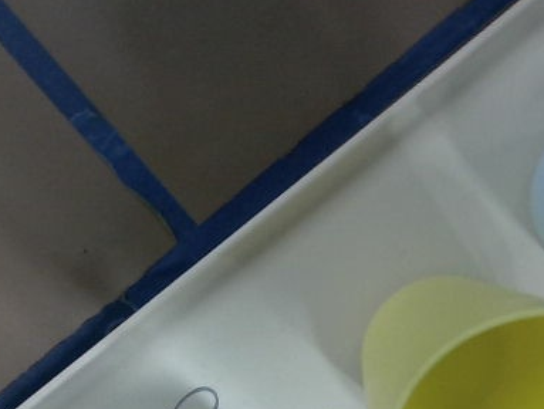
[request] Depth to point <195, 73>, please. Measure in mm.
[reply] approximately 221 mm
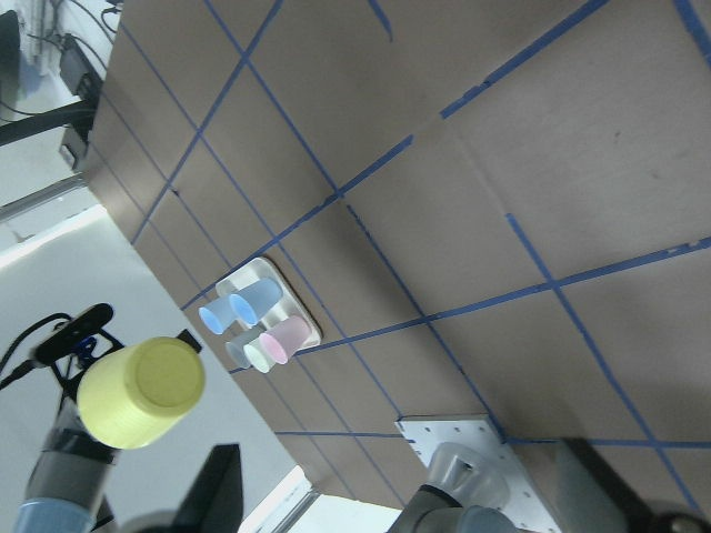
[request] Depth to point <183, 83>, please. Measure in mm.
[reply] approximately 897 mm
